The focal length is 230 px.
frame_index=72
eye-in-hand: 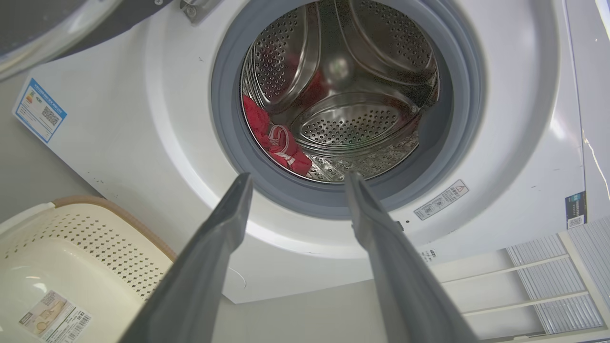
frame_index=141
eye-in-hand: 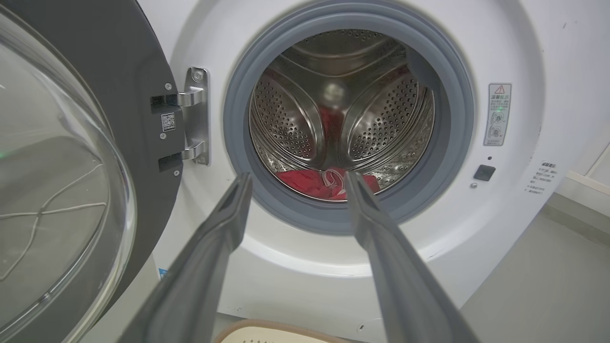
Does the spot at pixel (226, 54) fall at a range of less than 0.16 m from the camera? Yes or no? No.
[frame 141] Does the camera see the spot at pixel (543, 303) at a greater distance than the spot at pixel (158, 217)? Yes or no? Yes.
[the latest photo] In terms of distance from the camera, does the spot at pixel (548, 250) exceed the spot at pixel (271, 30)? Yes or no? Yes.
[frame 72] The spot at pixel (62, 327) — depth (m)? About 0.343 m.
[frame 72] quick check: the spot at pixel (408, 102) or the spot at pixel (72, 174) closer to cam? The spot at pixel (72, 174).
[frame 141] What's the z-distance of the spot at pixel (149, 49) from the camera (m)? About 0.227 m.
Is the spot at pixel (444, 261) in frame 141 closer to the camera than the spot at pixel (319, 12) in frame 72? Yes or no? Yes.
